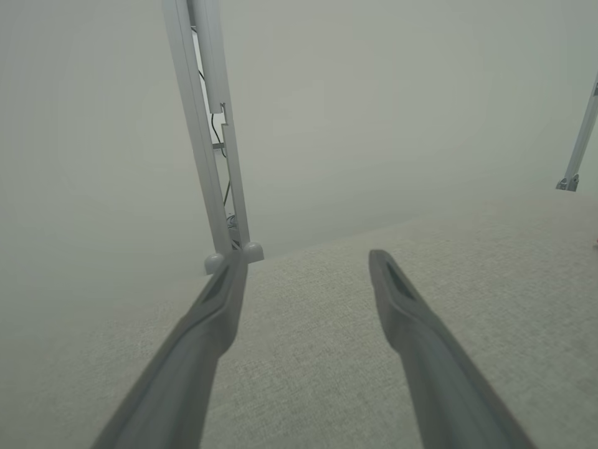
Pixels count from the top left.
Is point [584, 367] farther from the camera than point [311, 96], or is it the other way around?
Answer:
Point [311, 96].
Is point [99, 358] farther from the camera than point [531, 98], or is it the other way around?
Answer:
Point [531, 98].
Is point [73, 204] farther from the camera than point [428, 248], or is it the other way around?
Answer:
Point [73, 204].
